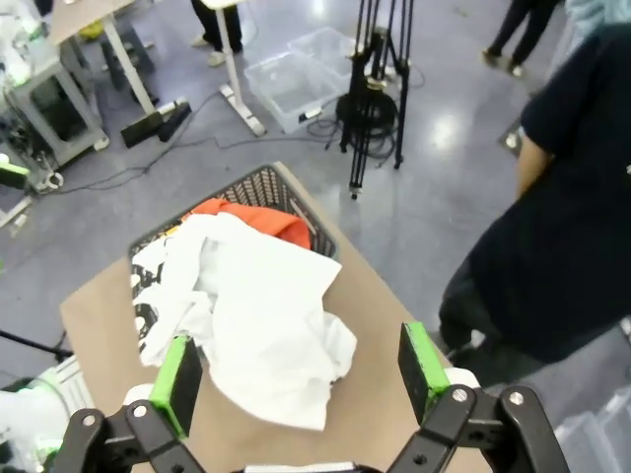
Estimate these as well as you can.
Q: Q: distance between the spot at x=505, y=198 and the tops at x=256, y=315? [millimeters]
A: 1704
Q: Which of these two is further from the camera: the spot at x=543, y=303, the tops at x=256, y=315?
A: spot at x=543, y=303
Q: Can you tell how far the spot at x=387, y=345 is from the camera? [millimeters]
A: 596
